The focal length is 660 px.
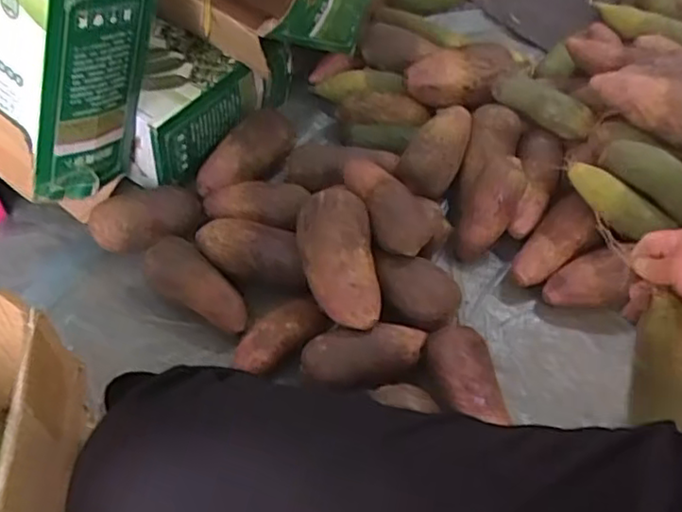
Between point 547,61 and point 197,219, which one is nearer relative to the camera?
point 197,219

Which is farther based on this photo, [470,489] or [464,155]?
[464,155]

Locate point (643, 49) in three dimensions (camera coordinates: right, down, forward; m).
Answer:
(0.455, -0.310, 0.986)

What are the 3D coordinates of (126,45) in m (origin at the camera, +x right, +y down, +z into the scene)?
(-0.233, -0.227, 0.710)

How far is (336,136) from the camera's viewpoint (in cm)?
99.2

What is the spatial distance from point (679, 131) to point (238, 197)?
567 mm

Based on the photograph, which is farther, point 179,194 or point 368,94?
point 368,94

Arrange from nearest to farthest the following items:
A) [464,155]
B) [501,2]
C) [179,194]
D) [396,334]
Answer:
[396,334]
[179,194]
[464,155]
[501,2]

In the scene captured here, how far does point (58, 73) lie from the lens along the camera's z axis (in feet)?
2.17

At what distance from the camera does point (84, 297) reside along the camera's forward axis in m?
0.80

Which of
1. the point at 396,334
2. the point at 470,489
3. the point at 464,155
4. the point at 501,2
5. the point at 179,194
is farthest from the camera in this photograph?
the point at 501,2

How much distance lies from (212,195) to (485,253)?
376 millimetres

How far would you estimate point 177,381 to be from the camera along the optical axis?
30.4 centimetres

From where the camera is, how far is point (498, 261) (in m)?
0.89

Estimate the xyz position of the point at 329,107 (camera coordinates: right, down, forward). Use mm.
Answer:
(-19, -236, 1041)

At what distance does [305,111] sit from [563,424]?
0.60 meters

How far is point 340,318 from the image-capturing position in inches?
28.67

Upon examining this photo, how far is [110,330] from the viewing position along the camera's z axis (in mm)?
783

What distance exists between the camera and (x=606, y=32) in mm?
1081

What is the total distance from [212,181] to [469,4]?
0.70 meters

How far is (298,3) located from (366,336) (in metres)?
0.41

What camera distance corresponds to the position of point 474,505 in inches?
11.23

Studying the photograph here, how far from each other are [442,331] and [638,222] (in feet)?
0.98
